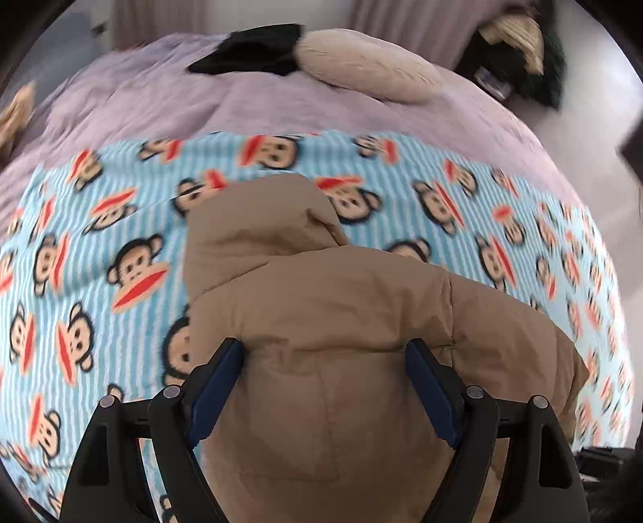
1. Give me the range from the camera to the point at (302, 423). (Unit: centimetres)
8.9 centimetres or so.
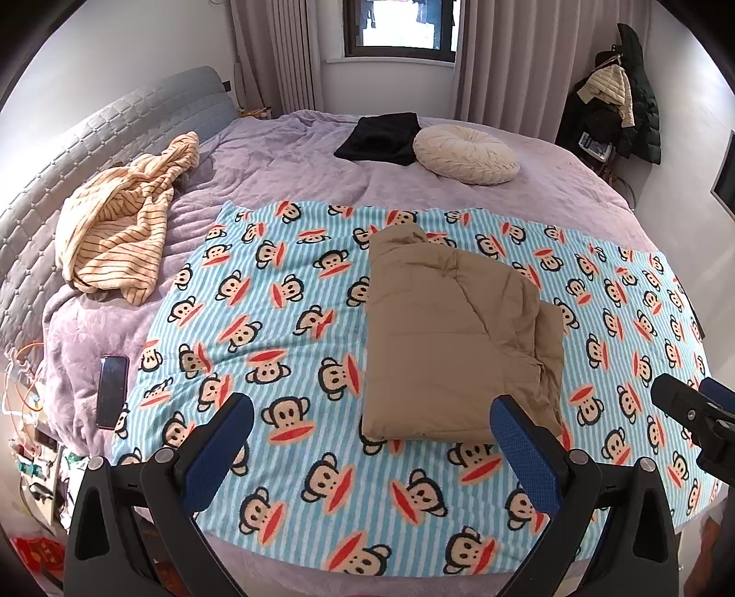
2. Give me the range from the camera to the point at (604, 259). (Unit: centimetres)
57.3 centimetres or so.
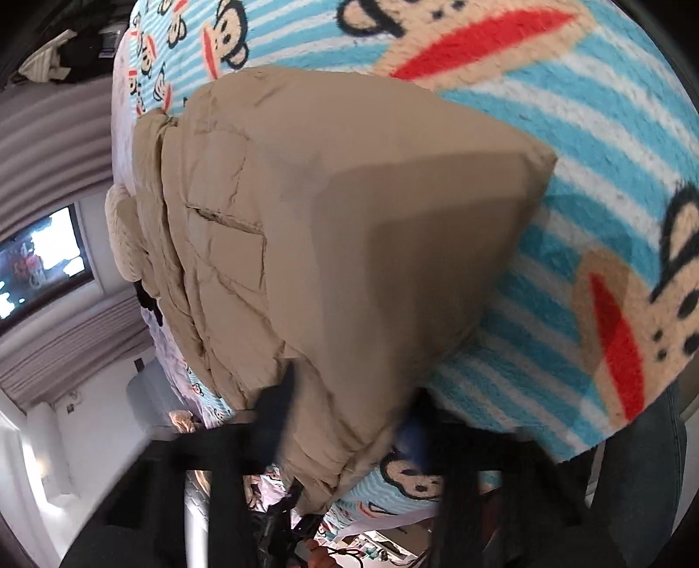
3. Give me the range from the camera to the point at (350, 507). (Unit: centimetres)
25.0 centimetres or so.
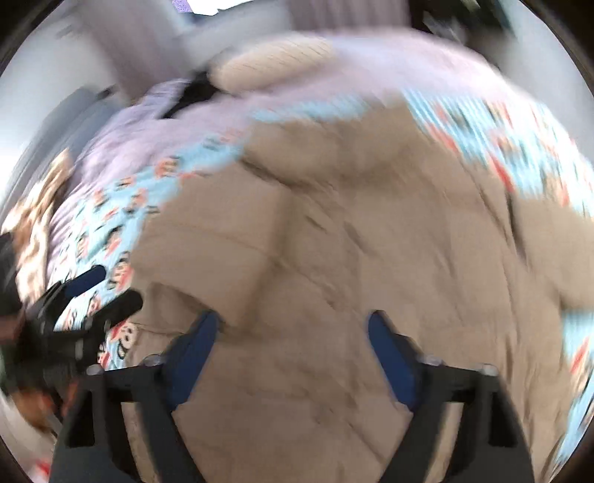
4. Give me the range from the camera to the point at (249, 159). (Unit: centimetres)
26.7 centimetres or so.
